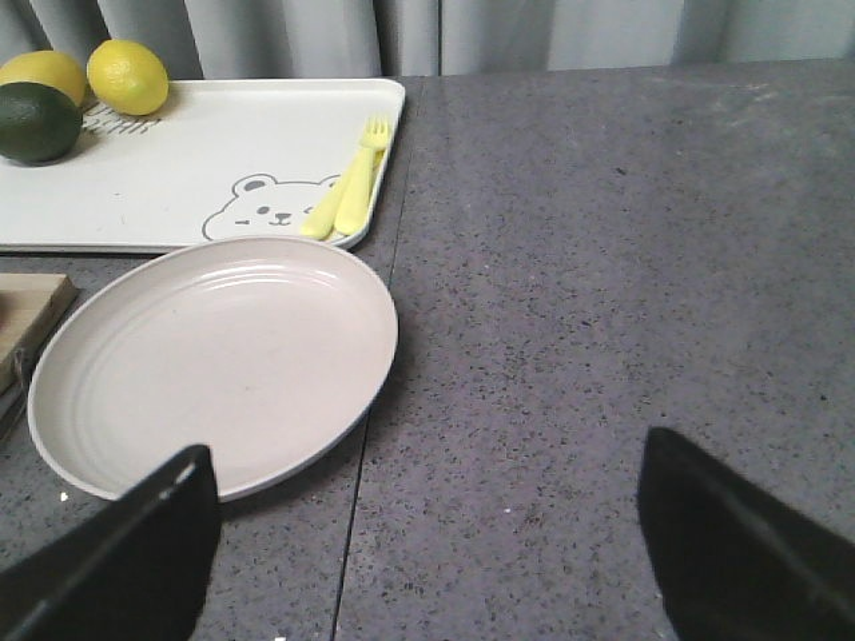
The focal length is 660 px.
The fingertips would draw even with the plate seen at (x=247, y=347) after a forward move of 267 mm.
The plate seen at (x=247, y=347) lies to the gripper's left.
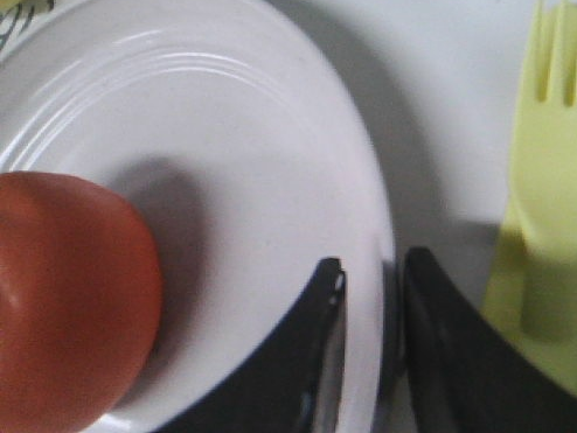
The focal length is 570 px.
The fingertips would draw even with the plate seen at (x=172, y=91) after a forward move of 83 mm.
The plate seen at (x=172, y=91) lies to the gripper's left.
